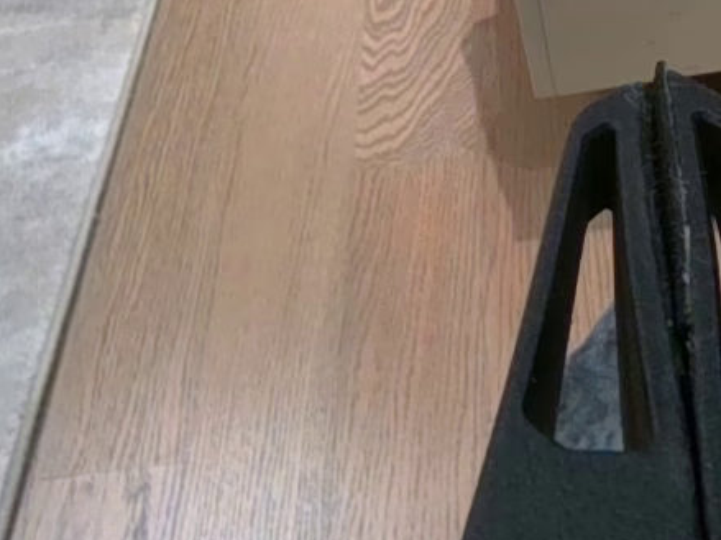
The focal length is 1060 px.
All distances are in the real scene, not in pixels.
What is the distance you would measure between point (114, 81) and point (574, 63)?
0.587m

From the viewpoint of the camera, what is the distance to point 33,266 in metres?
1.097

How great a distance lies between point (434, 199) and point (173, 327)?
265 millimetres

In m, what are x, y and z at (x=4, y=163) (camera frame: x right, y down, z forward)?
(-0.376, -0.119, 1.203)

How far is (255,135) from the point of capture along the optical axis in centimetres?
113.9

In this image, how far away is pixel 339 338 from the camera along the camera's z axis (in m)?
0.954

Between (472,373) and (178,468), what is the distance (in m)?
0.250

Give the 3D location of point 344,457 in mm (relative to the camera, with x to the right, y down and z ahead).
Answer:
(-12, 148, 881)

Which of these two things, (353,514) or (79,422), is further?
(79,422)

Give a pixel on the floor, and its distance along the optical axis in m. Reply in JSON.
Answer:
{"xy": [303, 222], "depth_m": 1.049}

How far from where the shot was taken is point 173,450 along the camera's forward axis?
0.933 metres

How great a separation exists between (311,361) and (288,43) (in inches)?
17.29

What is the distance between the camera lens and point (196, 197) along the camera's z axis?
110.7 centimetres

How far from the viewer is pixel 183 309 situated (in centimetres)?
102.0

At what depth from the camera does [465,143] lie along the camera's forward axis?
105.4 centimetres

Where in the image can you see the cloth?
[590, 391]

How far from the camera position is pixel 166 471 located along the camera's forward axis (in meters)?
0.921
